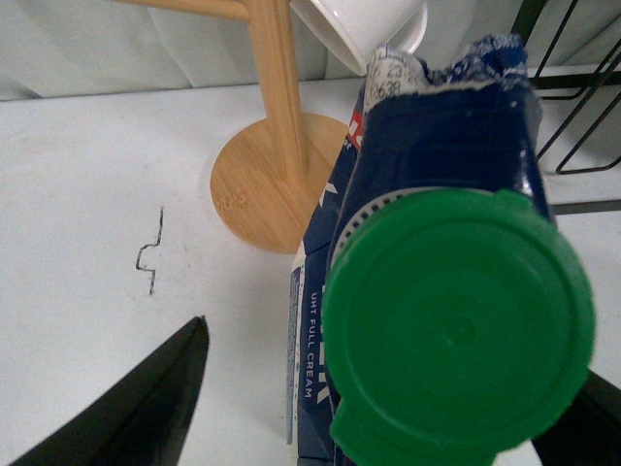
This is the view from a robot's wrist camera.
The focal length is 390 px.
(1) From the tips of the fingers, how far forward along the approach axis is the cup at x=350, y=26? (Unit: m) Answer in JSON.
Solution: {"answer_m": 0.119}
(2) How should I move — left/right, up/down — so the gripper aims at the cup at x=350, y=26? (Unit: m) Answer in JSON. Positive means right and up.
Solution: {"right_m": 0.009, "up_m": 0.066}
